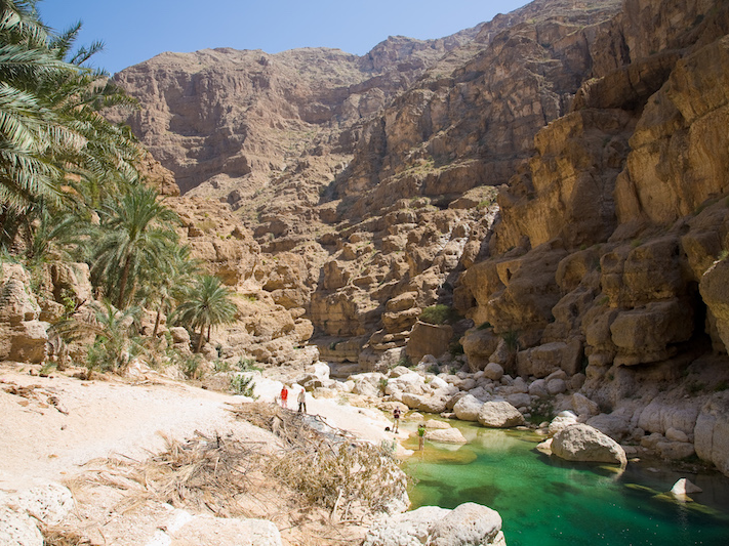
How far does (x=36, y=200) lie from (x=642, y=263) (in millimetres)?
21269

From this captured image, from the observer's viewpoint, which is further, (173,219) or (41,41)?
(173,219)

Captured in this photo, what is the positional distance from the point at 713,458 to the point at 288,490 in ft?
37.4

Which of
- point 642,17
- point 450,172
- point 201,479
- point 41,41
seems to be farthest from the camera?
point 450,172

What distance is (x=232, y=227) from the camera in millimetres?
39017

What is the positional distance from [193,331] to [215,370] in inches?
304

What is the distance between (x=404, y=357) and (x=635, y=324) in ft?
80.5

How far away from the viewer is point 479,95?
249ft

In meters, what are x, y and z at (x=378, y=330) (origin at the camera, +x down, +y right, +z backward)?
(5.88, 1.44, -48.85)

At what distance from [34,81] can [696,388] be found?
20928mm

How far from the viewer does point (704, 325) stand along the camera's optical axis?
19312 mm

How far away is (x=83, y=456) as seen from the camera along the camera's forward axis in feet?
24.9

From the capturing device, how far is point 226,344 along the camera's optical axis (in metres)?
31.8

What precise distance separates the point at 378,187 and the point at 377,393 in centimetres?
4690

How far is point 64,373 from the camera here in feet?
39.1

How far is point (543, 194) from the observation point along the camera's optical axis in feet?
110

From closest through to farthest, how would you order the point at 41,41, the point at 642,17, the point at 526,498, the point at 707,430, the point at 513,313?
1. the point at 41,41
2. the point at 526,498
3. the point at 707,430
4. the point at 513,313
5. the point at 642,17

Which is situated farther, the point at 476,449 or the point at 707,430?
the point at 476,449

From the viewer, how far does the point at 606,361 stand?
2146cm

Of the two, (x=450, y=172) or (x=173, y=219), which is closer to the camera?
(x=173, y=219)

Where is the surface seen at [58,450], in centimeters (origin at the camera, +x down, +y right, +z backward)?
(288, -497, -760)

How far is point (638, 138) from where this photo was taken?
82.5ft

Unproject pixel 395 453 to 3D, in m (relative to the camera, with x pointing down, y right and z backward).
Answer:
(5.16, 0.87, -13.67)
